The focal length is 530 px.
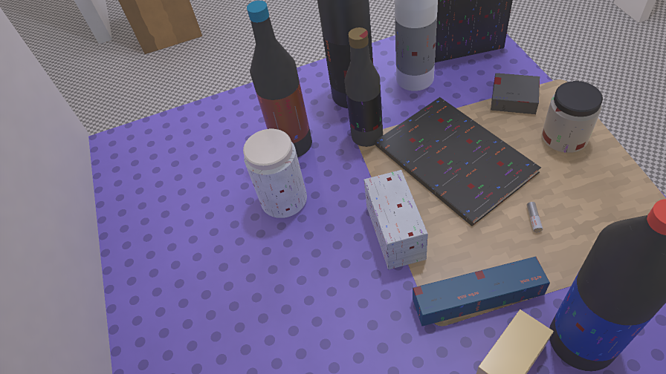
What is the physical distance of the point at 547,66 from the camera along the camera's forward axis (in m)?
2.18

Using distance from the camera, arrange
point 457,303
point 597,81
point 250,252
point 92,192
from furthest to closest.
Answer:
point 597,81, point 92,192, point 250,252, point 457,303

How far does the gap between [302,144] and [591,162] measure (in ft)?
1.65

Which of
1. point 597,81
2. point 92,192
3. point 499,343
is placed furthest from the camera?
point 597,81

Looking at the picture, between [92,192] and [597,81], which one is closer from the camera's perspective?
[92,192]

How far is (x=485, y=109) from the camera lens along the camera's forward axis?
1008 mm

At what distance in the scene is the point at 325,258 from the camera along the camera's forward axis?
0.85 metres

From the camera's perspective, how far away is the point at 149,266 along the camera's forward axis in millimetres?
881

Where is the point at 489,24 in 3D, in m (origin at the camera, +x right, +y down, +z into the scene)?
(0.310, -0.322, 1.051)

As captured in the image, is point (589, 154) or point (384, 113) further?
point (384, 113)

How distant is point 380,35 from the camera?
242.0 centimetres

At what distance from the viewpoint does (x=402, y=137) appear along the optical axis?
970 millimetres

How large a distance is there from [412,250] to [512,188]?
0.706 ft

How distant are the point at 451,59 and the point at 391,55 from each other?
12.7cm

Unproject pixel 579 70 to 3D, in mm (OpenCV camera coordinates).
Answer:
(997, -474, 2146)

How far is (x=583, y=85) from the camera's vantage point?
87.4 cm

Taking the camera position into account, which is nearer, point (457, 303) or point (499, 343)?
point (499, 343)

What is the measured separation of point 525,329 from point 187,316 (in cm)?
49.3

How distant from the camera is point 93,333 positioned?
2.496 feet

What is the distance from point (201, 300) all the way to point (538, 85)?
0.71 metres

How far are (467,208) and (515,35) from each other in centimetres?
171.6

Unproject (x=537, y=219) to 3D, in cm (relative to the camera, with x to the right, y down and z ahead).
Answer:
(32.1, 5.1, 83.5)

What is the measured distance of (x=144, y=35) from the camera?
2463 mm
